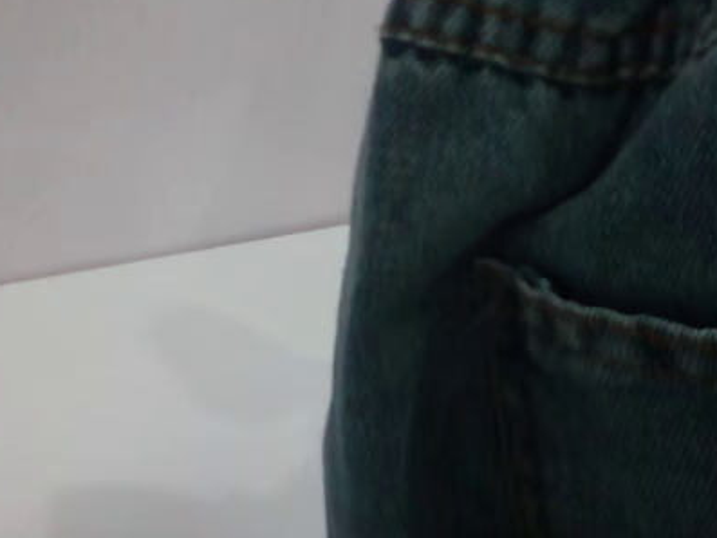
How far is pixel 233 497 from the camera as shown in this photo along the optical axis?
321mm

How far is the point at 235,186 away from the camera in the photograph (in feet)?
1.593

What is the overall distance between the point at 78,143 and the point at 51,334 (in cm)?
7.1

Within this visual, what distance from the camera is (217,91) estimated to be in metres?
0.450

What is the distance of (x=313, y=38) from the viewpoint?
475 mm

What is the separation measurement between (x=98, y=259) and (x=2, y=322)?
0.180ft

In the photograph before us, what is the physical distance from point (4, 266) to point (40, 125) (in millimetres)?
57

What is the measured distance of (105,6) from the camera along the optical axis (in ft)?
1.281

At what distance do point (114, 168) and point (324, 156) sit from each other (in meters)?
0.119

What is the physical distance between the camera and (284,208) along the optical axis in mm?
516

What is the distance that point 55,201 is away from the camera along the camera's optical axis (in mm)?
414

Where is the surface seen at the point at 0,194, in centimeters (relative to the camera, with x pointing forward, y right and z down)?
(39.6, -12.6, -2.7)

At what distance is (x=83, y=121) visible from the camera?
407 mm

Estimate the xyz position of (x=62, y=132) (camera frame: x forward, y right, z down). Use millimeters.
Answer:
(402, -106, -49)

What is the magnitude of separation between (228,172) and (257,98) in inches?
1.36

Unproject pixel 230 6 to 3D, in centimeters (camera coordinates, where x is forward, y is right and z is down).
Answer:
(43.2, -5.0, -10.3)

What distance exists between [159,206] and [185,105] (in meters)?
0.044

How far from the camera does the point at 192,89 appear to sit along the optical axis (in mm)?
439
